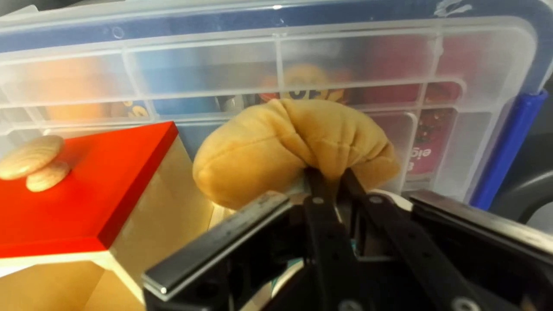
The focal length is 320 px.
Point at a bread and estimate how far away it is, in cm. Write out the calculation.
Location: (254, 150)
Endpoints: (193, 163), (386, 135)
Size in pixels = sqrt((386 - 193)^2 + (163 - 135)^2) = 195 px
Physical size: about 9.8 cm
Distance from the camera = focal length * physical size / size in pixels = 320 * 9.8 / 195 = 16.1 cm
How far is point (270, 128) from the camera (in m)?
0.153
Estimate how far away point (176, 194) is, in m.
0.195
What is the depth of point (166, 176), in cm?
18.5
